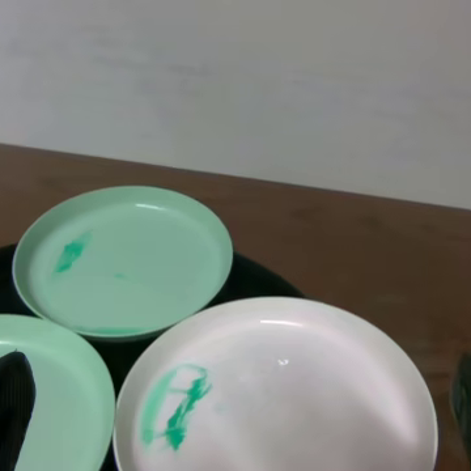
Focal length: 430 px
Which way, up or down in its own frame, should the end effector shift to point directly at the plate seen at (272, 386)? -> down
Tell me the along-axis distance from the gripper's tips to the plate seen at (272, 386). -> 5.7 in
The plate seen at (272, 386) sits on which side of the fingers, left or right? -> right
